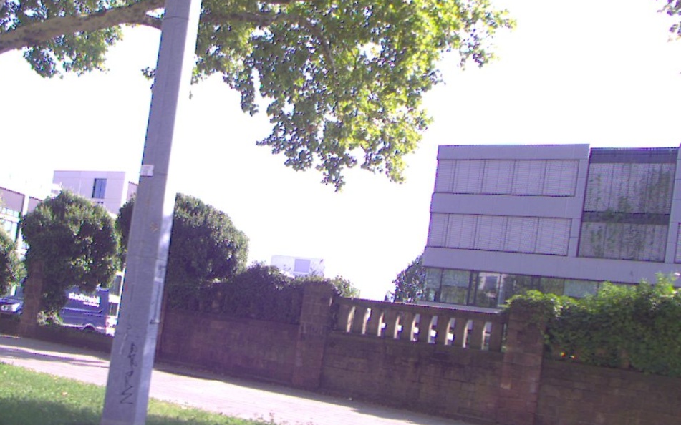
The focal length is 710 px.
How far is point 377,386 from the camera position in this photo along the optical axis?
1560cm

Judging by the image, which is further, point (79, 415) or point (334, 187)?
point (334, 187)

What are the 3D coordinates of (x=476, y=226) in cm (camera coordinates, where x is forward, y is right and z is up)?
(5086, 926, -108)

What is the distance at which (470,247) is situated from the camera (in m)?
50.7

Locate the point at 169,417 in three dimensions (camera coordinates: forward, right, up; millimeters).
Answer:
(8835, -2238, -2571)

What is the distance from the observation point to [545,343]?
14449mm

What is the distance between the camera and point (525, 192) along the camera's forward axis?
165 feet

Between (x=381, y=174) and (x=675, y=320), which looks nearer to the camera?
(x=675, y=320)

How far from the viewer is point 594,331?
14186 mm

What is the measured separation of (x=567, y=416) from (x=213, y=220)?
9.67 m

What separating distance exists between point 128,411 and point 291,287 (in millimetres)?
9846

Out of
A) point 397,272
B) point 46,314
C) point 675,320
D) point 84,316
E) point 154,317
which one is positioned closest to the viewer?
point 154,317

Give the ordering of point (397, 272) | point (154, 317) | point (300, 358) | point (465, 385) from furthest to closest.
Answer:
1. point (397, 272)
2. point (300, 358)
3. point (465, 385)
4. point (154, 317)

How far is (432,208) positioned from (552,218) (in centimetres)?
801

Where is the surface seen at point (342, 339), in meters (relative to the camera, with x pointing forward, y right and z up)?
(16.15, 0.04, -2.80)

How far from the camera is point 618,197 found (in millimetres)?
48349

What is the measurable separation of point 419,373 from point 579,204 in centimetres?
3596

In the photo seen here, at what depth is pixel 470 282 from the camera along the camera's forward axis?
5038cm

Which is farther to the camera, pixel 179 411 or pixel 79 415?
pixel 179 411

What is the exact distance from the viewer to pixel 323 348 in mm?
16212

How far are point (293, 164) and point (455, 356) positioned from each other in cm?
567

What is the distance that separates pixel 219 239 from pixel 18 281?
10.5 meters

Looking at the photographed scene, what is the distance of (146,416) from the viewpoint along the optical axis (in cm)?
775
